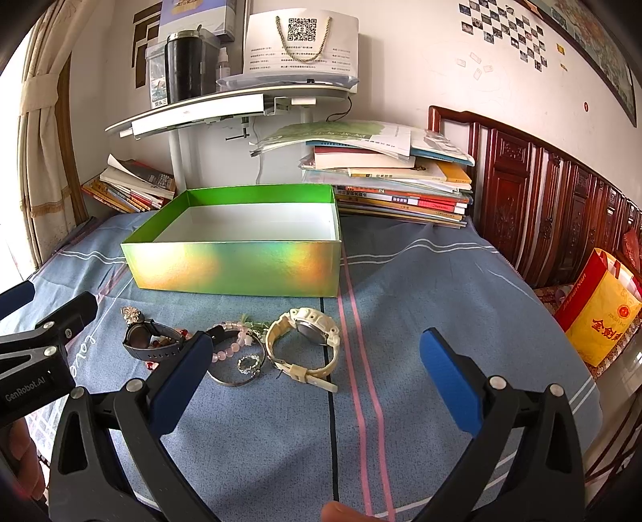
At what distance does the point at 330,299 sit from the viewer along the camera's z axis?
0.277 meters

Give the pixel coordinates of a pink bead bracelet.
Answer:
(231, 341)

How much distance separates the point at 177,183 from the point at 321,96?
45.7cm

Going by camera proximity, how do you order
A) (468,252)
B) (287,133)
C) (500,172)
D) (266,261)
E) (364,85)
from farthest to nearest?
(500,172)
(364,85)
(287,133)
(468,252)
(266,261)

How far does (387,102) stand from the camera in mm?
530

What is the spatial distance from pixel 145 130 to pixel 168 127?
0.047m

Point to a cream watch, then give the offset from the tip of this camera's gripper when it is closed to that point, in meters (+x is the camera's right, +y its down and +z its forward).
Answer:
[309,345], offset (-0.009, 0.044, 0.094)

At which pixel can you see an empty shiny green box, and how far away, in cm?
[237, 268], 25.5 cm

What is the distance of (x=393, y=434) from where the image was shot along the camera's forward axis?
0.476ft

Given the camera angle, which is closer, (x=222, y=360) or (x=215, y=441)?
(x=215, y=441)

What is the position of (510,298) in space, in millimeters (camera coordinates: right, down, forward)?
(266, 52, 261)

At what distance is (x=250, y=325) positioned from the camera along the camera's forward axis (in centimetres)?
23.6

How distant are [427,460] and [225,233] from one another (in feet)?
1.350

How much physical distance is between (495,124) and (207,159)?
853mm

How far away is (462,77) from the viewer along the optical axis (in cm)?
45.9

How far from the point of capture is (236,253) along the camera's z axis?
24.4cm

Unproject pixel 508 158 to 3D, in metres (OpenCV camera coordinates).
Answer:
(0.599, -0.321, 0.554)

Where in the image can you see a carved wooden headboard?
[542,200]

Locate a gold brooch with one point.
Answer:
[131, 315]

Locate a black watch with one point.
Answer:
(151, 343)

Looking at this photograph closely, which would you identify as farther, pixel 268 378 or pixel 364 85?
pixel 364 85

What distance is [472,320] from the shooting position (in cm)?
23.7

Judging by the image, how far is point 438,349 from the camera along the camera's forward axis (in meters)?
0.088
